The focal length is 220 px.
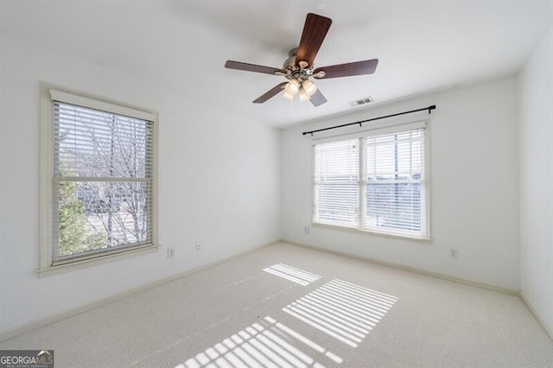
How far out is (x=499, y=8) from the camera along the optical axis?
5.17 feet

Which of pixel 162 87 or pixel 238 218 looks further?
pixel 238 218

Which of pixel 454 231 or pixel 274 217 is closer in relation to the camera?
pixel 454 231

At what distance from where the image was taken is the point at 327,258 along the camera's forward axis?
12.4ft

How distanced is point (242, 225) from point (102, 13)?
3.20 metres

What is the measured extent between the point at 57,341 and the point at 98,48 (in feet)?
8.46

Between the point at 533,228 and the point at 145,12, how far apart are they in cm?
398

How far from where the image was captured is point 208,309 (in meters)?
2.24

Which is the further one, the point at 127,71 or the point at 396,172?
the point at 396,172

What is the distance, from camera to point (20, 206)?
191 cm

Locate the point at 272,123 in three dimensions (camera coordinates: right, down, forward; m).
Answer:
(-0.08, -1.24, 4.48)

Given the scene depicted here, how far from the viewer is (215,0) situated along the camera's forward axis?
4.99 feet

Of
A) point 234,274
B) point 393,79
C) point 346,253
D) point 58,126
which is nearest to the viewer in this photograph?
point 58,126

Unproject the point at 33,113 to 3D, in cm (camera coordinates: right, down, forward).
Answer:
(-220, -64, 197)

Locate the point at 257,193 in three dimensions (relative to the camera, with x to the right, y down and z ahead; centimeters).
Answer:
(-39, 20, 432)

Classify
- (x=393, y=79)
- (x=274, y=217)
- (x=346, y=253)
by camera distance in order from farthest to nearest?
(x=274, y=217), (x=346, y=253), (x=393, y=79)

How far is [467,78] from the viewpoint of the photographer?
2.60 metres

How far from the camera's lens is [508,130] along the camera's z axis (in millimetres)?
2570

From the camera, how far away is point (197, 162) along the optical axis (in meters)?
3.27

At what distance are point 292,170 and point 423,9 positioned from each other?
3.34 m

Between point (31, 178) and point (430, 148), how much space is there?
453 centimetres

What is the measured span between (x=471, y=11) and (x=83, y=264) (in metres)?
4.05

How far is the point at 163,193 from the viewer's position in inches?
113
